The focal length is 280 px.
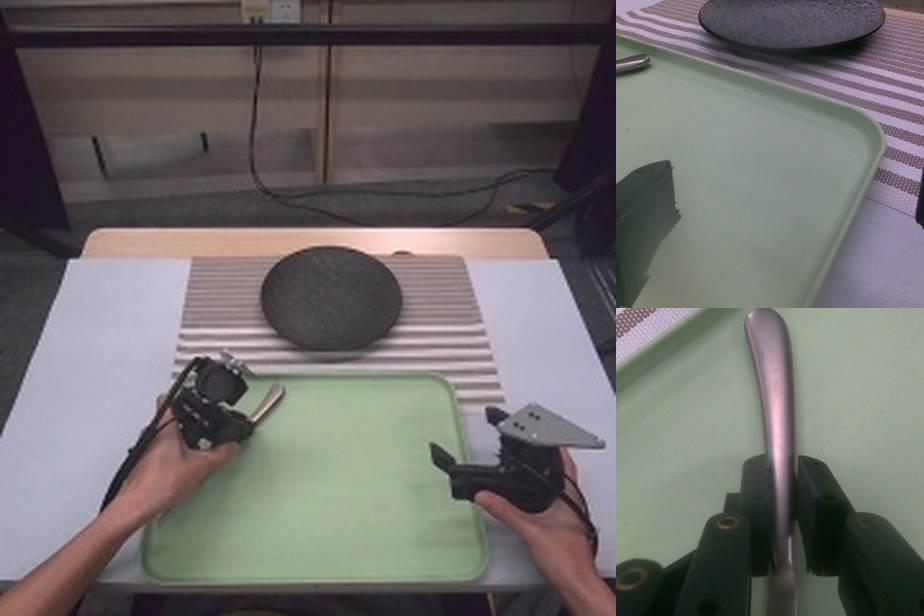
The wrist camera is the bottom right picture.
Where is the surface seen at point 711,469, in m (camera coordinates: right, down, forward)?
(-0.025, 0.003, 0.117)

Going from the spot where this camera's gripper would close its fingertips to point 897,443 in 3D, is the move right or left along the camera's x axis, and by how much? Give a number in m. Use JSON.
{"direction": "right", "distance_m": 0.052}

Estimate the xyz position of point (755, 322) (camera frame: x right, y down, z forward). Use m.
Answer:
(-0.006, -0.056, 0.111)

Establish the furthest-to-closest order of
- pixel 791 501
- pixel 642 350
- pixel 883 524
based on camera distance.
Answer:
1. pixel 642 350
2. pixel 791 501
3. pixel 883 524

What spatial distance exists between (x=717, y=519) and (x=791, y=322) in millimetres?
103

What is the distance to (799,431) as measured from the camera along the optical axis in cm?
11.5

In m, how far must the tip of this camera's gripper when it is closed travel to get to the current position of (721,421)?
0.036

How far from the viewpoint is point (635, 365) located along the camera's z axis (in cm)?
11.5

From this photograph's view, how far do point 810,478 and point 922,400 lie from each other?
8.0cm

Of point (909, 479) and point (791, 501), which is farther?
point (909, 479)

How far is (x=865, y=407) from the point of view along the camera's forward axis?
5.00 inches

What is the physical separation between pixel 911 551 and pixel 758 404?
0.257ft

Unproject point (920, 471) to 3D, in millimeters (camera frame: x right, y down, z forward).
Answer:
(65, 4, 124)

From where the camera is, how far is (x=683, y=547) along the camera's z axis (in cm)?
11.1

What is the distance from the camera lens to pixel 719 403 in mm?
122

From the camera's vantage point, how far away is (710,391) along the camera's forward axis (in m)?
0.122

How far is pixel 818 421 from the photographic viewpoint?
0.124m

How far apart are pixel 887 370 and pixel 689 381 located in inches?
3.56

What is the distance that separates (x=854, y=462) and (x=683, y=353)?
0.089 metres

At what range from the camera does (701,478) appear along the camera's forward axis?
0.116 meters

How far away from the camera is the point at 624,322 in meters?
0.129

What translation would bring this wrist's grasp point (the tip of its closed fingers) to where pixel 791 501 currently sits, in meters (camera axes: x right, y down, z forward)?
(0.003, 0.006, -0.020)

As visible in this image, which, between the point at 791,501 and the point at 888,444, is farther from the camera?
the point at 888,444

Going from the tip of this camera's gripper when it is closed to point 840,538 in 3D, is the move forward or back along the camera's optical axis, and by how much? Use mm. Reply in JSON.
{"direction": "back", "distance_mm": 39}

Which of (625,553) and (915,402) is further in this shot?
(915,402)

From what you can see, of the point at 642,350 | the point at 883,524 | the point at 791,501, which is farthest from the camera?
the point at 642,350

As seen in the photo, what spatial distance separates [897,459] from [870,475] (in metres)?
0.014
